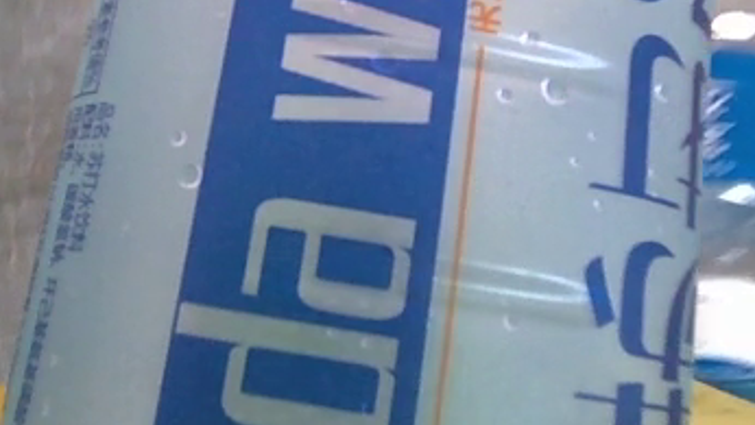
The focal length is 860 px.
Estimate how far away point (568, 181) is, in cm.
6.1
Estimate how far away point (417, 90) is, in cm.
6.0
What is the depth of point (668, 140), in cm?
6.5
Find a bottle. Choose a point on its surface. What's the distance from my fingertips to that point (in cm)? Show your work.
Where the fingertips would meet: at (301, 413), depth ≈ 9.4 cm
Bottle: at (352, 360), depth ≈ 5.6 cm
Ahead = object depth - fingertip depth = 5.6 - 9.4 = -3.8 cm
Right of the fingertips ≈ 0.3 cm
Down from the fingertips ≈ -1.7 cm
Straight-line distance = √(ahead² + right² + down²) = √((-3.8)² + 0.3² + (-1.7)²) = 4.2 cm
